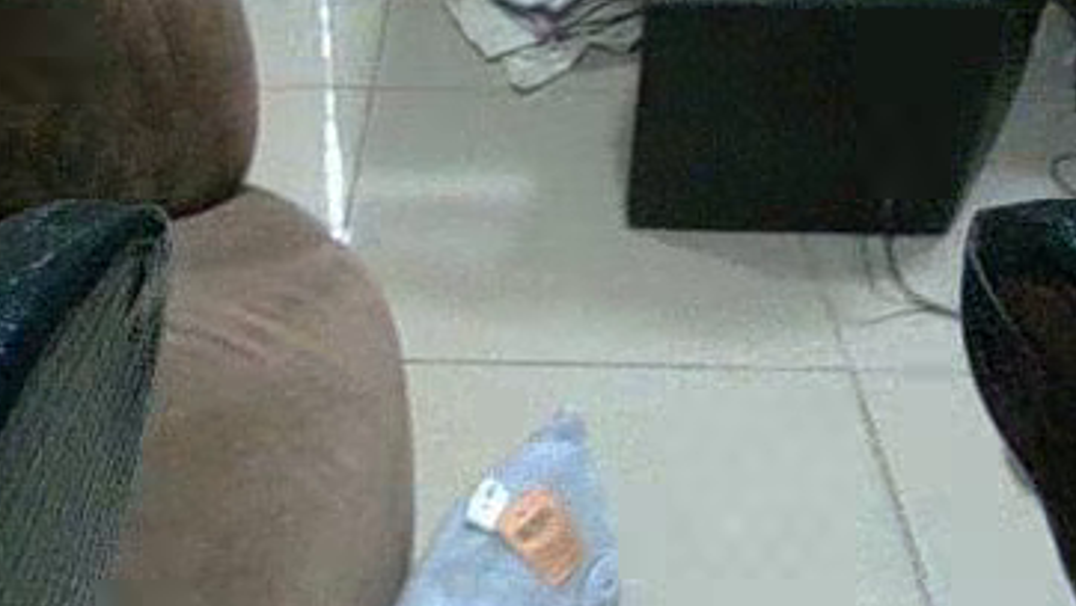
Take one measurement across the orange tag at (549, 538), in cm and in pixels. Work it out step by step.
True size: about 4.8 cm
Opposite edges: (513, 499), (575, 567)
Apparent size = sqrt((575 - 513)^2 + (567 - 499)^2) = 92 px
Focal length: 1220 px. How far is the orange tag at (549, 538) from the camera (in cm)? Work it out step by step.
Depth = focal length * true size / apparent size = 1220 * 4.8 / 92 = 63.7 cm
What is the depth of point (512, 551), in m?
0.631
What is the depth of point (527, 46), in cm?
170.5
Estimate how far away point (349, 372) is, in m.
0.731
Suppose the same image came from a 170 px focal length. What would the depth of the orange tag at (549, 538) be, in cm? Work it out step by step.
Depth = focal length * true size / apparent size = 170 * 4.8 / 92 = 8.9 cm
